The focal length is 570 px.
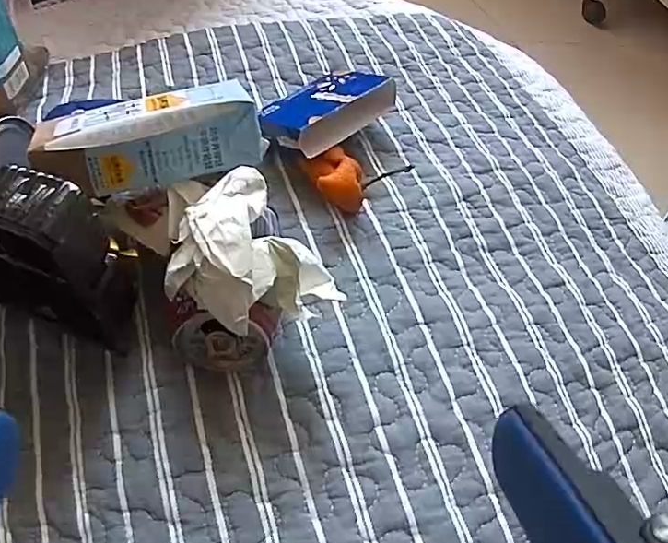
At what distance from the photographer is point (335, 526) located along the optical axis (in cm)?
24.3

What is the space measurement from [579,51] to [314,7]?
81.7 centimetres

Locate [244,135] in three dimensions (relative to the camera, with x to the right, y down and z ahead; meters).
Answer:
(-0.045, -0.070, 0.284)

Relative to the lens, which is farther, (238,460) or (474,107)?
(474,107)

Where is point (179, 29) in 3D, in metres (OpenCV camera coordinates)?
(-0.135, -0.219, 0.465)

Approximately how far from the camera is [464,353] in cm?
30.4

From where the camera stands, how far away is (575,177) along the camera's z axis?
39.9cm

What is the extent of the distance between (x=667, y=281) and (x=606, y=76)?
0.856 meters

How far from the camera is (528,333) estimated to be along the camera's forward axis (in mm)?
316

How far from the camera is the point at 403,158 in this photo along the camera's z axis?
1.299 ft

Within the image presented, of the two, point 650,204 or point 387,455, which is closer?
point 387,455

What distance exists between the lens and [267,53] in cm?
45.1

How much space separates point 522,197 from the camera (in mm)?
384

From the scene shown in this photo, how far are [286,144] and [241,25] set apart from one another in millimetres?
184

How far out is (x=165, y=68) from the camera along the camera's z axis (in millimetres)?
428

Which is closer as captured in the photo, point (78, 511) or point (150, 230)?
point (78, 511)

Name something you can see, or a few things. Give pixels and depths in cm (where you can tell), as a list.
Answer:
- black tray (17, 241): 20.0 cm
- can (216, 338)
- orange peel (338, 180): 33.5 cm
- pale blue carton (154, 145): 26.8 cm
- striped quilt (369, 409): 28.0 cm
- small blue box (330, 110): 35.7 cm

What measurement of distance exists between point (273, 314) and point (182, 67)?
26.5 cm
